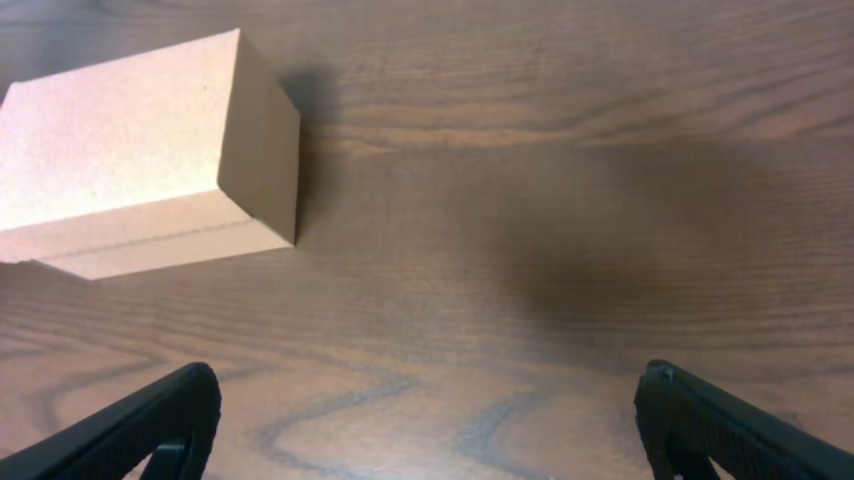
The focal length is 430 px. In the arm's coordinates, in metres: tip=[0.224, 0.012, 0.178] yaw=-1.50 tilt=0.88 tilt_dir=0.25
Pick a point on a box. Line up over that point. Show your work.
Box: at (150, 138)
Spot straight below the gripper: (487, 424)
Offset right in the picture: about -0.200 m
Offset up in the picture: about 0.166 m
Picture right, in the arm's axes = (cos(yaw), sin(yaw)) = (cos(-1.50), sin(-1.50)) = (0.071, -0.997)
Picture up, in the arm's axes = (-sin(yaw), cos(yaw)) = (0.997, 0.071)
Move = offset right * picture right + offset up * picture up = -0.200 * (0.071, -0.997) + 0.166 * (0.997, 0.071) = (0.151, 0.211) m
New position = tip + move = (0.224, 0.012) + (0.151, 0.211) = (0.375, 0.223) m
Length of the move = sqrt(0.151^2 + 0.211^2) = 0.259 m
Lined up before the move (within 0.02 m)? 0.259 >= 0.02, so no
